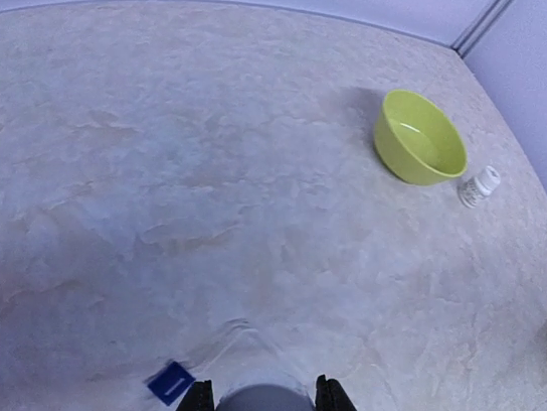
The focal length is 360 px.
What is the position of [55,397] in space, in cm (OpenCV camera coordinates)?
(-13.3, 11.7, 16.7)

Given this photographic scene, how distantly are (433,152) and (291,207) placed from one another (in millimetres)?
199

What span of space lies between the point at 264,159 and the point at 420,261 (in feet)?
0.572

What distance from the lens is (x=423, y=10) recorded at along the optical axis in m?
0.565

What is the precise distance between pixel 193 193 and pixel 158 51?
0.175 m

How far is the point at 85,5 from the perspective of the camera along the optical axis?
339mm

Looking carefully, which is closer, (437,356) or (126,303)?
(126,303)

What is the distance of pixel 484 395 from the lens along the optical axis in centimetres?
26.8

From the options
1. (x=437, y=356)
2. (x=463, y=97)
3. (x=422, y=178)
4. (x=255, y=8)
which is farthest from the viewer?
(x=463, y=97)

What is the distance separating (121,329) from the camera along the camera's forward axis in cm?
20.3

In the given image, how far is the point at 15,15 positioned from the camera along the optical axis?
0.299 metres

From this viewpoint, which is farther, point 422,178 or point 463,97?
point 463,97

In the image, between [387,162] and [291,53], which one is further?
[291,53]

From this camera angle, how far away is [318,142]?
0.343 m

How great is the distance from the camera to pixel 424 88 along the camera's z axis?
48.7cm

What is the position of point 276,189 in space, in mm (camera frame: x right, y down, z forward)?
(2, -13, 297)

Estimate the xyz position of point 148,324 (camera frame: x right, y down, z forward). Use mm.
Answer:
(-81, 77, 211)

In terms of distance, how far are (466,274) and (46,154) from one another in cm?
40.8

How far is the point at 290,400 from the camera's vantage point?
8.2cm

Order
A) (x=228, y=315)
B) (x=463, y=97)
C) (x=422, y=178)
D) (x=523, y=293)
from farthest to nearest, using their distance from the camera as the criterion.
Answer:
(x=463, y=97)
(x=523, y=293)
(x=422, y=178)
(x=228, y=315)

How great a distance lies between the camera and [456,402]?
0.839ft

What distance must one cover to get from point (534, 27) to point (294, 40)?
534 millimetres

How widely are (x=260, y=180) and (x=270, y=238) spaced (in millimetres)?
52
